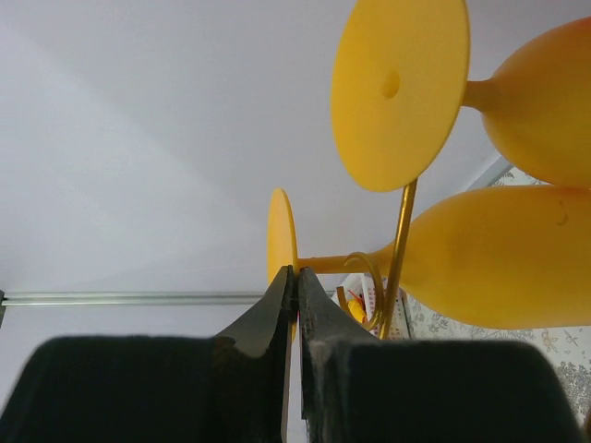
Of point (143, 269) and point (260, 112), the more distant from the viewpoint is point (143, 269).
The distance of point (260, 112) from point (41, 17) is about 0.222 metres.
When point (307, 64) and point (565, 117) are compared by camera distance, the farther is point (307, 64).
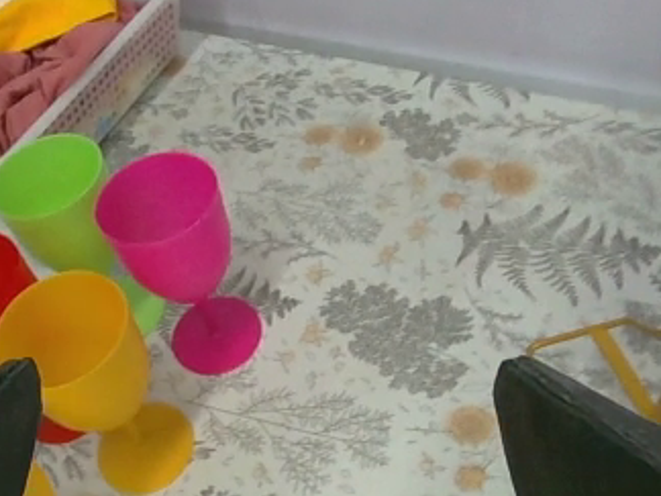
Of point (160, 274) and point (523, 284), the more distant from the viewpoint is point (523, 284).
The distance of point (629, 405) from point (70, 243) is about 0.401 metres.
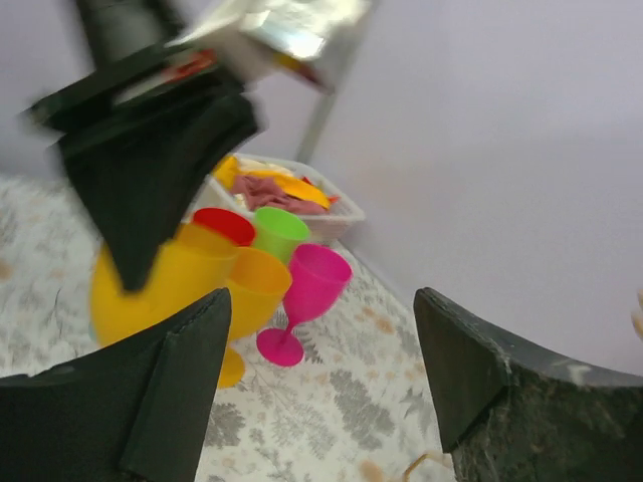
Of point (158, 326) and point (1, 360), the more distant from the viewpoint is point (1, 360).
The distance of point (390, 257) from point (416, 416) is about 0.399 metres.
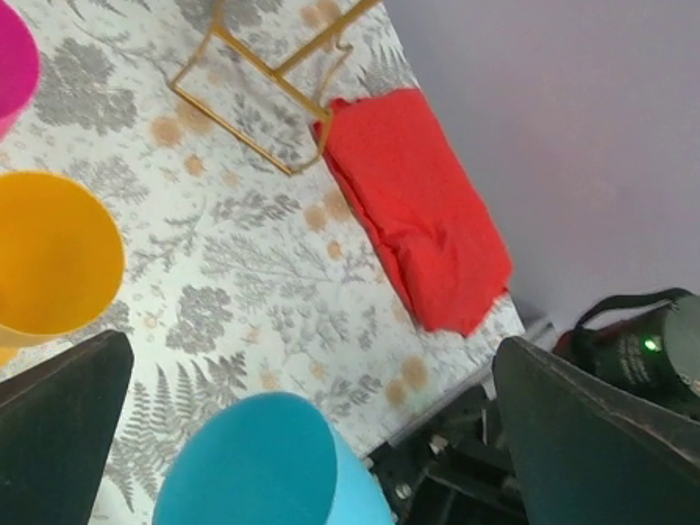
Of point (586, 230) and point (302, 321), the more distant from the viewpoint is point (586, 230).
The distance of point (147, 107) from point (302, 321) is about 0.246 metres.
